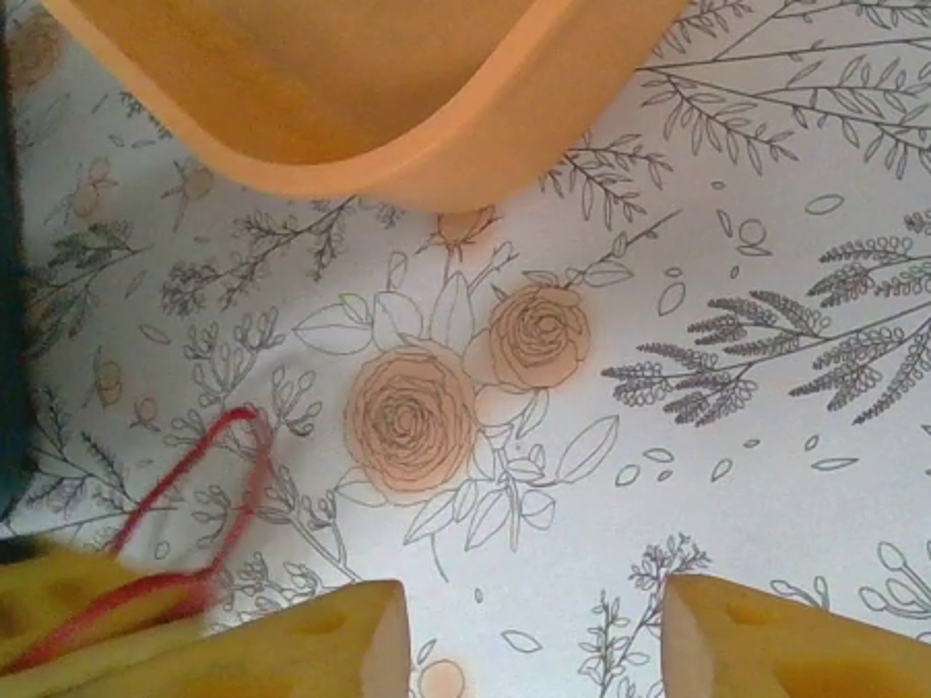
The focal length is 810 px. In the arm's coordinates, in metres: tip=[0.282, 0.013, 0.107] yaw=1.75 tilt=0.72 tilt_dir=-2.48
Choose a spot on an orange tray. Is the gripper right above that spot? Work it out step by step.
Orange tray: at (479, 106)
Going straight down, the gripper lands at: (693, 541)
Offset right in the image: about -0.019 m
Offset up in the image: about 0.078 m
Image right, in the arm's axes = (cos(yaw), sin(yaw)) = (cos(1.75), sin(1.75)) = (-0.178, 0.984)
Image up, in the arm's axes = (-sin(yaw), cos(yaw)) = (-0.984, -0.178)
Move = offset right * image right + offset up * image up = -0.019 * (-0.178, 0.984) + 0.078 * (-0.984, -0.178) = (-0.073, -0.033) m
Goal = tip + move = (0.282, 0.013) + (-0.073, -0.033) = (0.209, -0.020) m
Length of the move = sqrt((-0.073)^2 + (-0.033)^2) = 0.080 m
Lined up (within 0.02 m)? 0.080 >= 0.02, so no
